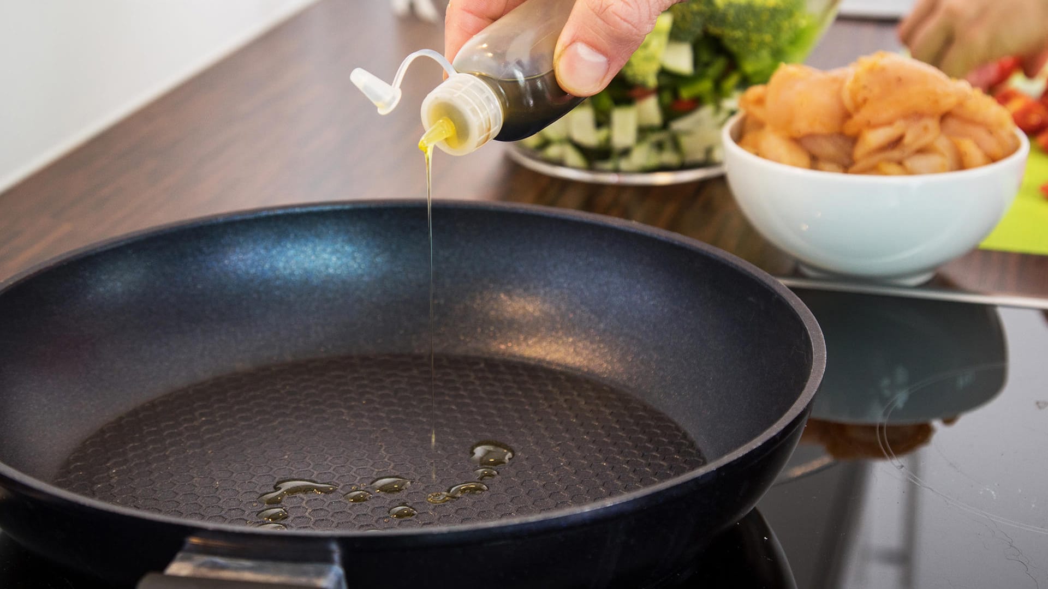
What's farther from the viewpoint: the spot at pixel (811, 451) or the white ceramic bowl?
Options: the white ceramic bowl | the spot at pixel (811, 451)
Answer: the white ceramic bowl
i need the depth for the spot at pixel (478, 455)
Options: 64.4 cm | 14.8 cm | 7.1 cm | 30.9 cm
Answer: 64.4 cm
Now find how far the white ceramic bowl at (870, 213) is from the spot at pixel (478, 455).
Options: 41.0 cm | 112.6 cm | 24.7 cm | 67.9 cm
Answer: 24.7 cm
